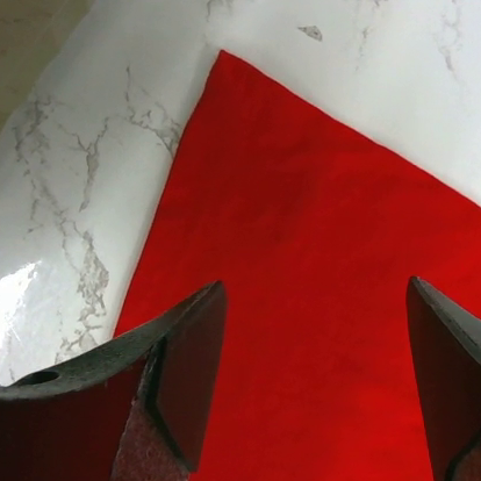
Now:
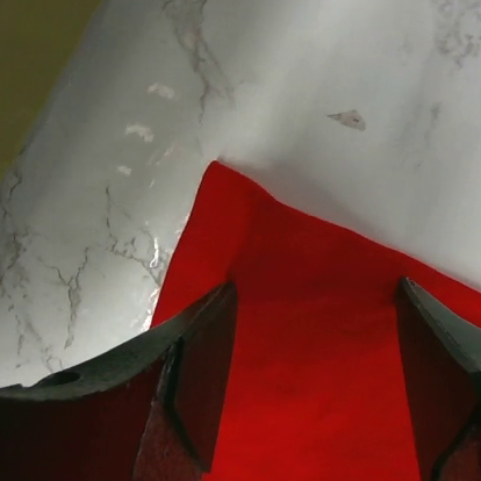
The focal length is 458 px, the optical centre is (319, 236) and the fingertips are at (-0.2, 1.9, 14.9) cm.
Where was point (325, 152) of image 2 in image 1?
[297, 53]
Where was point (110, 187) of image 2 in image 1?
[131, 67]
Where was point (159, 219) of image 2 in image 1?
[173, 95]
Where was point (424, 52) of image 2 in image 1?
out of view
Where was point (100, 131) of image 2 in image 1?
[125, 22]
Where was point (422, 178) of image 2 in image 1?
[359, 77]
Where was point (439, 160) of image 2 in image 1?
[369, 66]
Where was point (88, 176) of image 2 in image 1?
[113, 56]
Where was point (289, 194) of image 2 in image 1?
[278, 78]
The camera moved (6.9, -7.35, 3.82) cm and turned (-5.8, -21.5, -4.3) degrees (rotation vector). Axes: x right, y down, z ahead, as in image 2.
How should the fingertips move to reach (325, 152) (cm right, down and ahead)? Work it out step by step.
Match in image 1: (297, 53)
Lens distortion: small
Without the rotation = (297, 53) rotated by (5.8, 21.5, 4.3) degrees = (496, -12)
Disparity in x = 496 − 325 = 171 px
Pixels from centre = 496 − 319 = 177 px
Depth = (focal length × move right − pixels from centre × move ahead) / disparity = (458 × 6.9 − 177 × 3.82) / 171 = (3160.2 − 676.14) / 171 = 2484.06 / 171 = 14.5 cm
Right of the camera = (x − centre x) × depth / focal length = (325 − 319) × 14.5 / 458 = 0.2 cm
Down from the camera = (y − centre y) × depth / focal length = (152 − 236) × 14.5 / 458 = -2.7 cm
Offset = (right, down, depth) − fingertips = (0.2, -2.7, 14.5) − (-0.2, 1.9, 14.9) = (0.4, -4.6, -0.4) cm
Between the fingers? no
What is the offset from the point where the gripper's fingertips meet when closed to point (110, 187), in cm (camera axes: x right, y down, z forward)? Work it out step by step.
Match in image 1: (131, 67)
Lens distortion: small
Without the rotation = (131, 67) rotated by (5.8, 21.5, 4.3) degrees = (323, 19)
Disparity in x = 323 − 110 = 213 px
Pixels from centre = 323 − 319 = 4 px
Depth = (focal length × move right − pixels from centre × move ahead) / disparity = (458 × 6.9 − 4 × 3.82) / 213 = (3160.2 − 15.28) / 213 = 3144.92 / 213 = 14.8 cm
Right of the camera = (x − centre x) × depth / focal length = (110 − 319) × 14.8 / 458 = -6.8 cm
Down from the camera = (y − centre y) × depth / focal length = (187 − 236) × 14.8 / 458 = -1.6 cm
Offset = (right, down, depth) − fingertips = (-6.8, -1.6, 14.8) − (-0.2, 1.9, 14.9) = (-6.6, -3.5, -0.1) cm
Between the fingers? no
